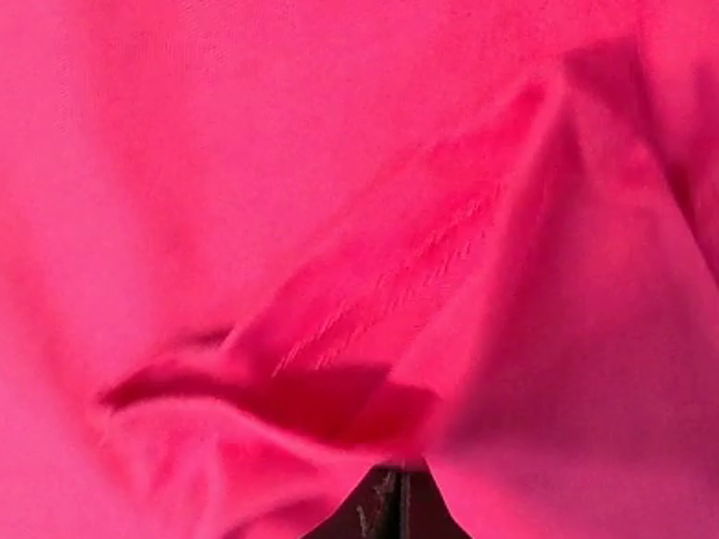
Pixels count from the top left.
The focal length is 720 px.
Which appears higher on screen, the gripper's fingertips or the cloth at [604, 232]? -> The cloth at [604, 232].
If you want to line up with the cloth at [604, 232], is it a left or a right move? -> Right.
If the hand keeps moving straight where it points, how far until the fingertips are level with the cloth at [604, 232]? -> 1.7 centimetres.
